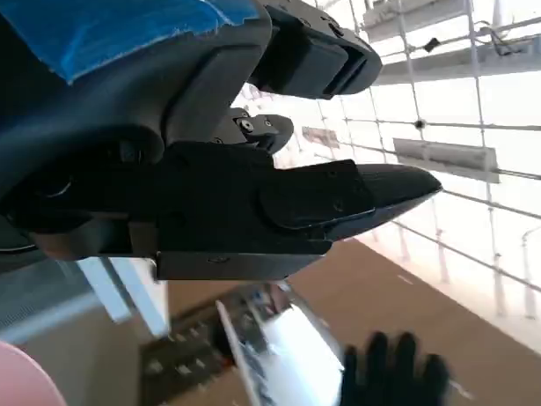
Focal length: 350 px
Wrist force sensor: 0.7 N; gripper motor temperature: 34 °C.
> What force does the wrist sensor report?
The wrist force sensor reports 0.7 N.
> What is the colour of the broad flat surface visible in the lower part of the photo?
Brown.
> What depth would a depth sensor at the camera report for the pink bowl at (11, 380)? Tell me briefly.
About 29 cm from the camera.
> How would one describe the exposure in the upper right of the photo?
The upper right is very bright and appears overexposed.
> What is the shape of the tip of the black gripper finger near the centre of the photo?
Tapered and rounded.
